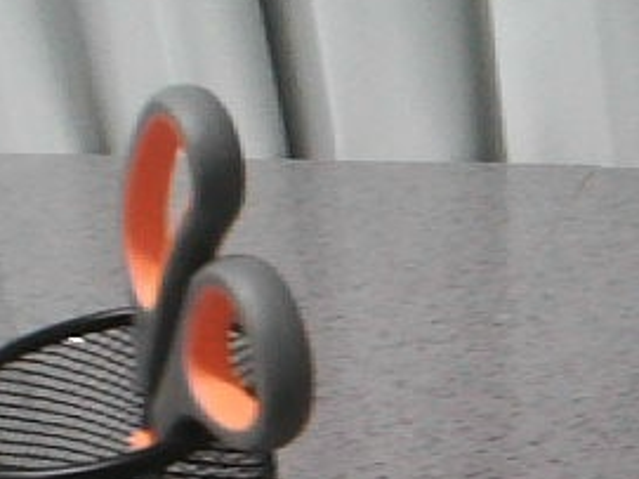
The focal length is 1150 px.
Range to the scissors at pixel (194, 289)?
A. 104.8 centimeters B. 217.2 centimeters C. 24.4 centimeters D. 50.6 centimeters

C

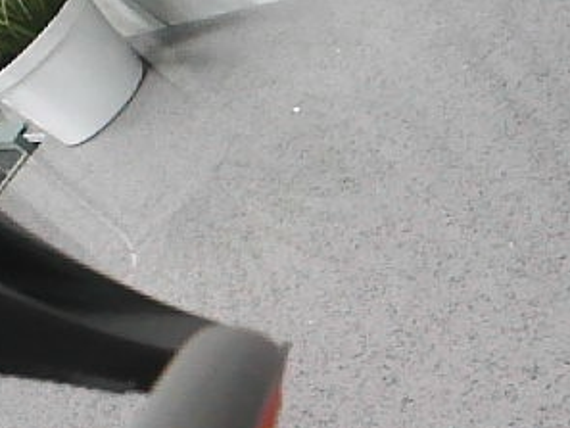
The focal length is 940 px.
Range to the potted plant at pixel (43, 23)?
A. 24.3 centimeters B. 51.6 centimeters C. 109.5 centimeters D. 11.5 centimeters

C

